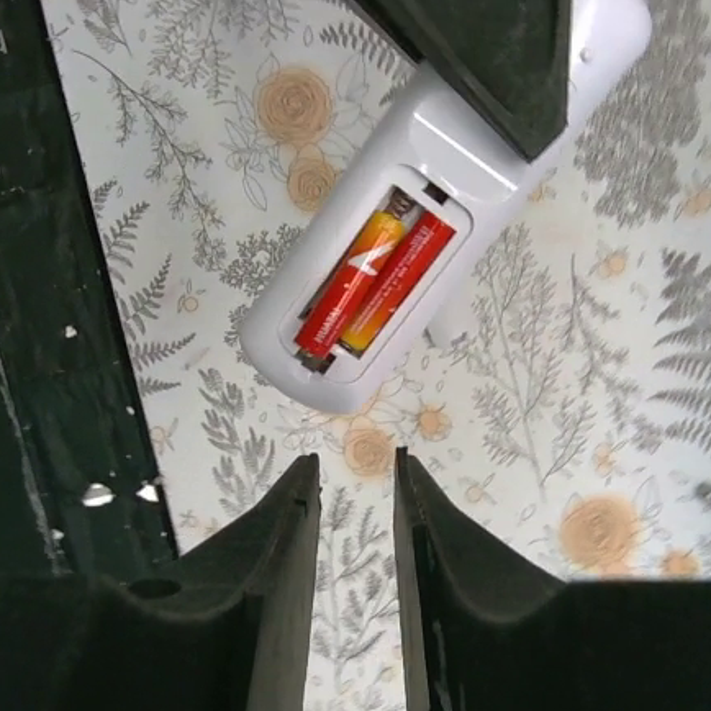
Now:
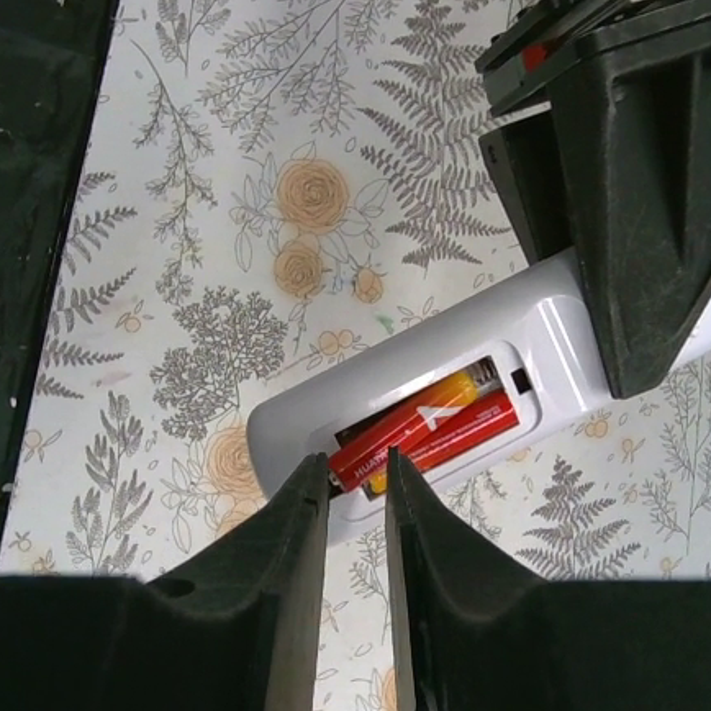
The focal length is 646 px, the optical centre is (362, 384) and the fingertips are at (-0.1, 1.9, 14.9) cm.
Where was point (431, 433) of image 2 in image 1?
[376, 278]
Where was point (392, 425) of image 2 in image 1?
[337, 286]
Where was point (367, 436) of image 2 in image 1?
[320, 304]
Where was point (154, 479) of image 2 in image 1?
[269, 429]
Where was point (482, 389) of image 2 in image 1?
[407, 218]
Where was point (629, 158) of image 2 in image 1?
out of view
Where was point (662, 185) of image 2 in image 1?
out of view
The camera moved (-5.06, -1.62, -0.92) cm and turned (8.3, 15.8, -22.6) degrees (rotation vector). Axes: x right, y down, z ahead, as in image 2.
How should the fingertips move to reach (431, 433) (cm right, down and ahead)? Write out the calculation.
In image 1: (376, 278)
Lens distortion: small
Without the rotation = (376, 278) rotated by (-8.3, -15.8, 22.6) degrees = (222, 348)
Disparity in x = 222 − 431 = -209 px
Pixels from centre = 222 − 362 = -140 px
Depth = (focal length × move right − pixels from centre × move ahead) ÷ disparity = (646 × (-5.06) − (-140) × (-0.92)) ÷ (-209) = (-3268.76 − 128.8) ÷ (-209) = -3397.56 ÷ (-209) = 16.3 cm
Right of the camera = (x − centre x) × depth ÷ focal length = (431 − 362) × 16.3 ÷ 646 = 1.7 cm
Down from the camera = (y − centre y) × depth ÷ focal length = (433 − 384) × 16.3 ÷ 646 = 1.2 cm
From the fingertips = (right, down, depth) − fingertips = (1.7, 1.2, 16.3) − (-0.1, 1.9, 14.9) = (1.8, -0.7, 1.4) cm
Would the fingertips close on that exact spot? maybe
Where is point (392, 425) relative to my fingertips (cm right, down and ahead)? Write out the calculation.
In image 1: (337, 286)
Lens distortion: small
Without the rotation = (337, 286) rotated by (-8.3, -15.8, 22.6) degrees = (181, 339)
Disparity in x = 181 − 392 = -211 px
Pixels from centre = 181 − 362 = -181 px
Depth = (focal length × move right − pixels from centre × move ahead) ÷ disparity = (646 × (-5.06) − (-181) × (-0.92)) ÷ (-211) = (-3268.76 − 166.52) ÷ (-211) = -3435.28 ÷ (-211) = 16.3 cm
Right of the camera = (x − centre x) × depth ÷ focal length = (392 − 362) × 16.3 ÷ 646 = 0.8 cm
Down from the camera = (y − centre y) × depth ÷ focal length = (425 − 384) × 16.3 ÷ 646 = 1.0 cm
From the fingertips = (right, down, depth) − fingertips = (0.8, 1.0, 16.3) − (-0.1, 1.9, 14.9) = (0.9, -0.9, 1.4) cm
Would the fingertips close on that exact spot? no
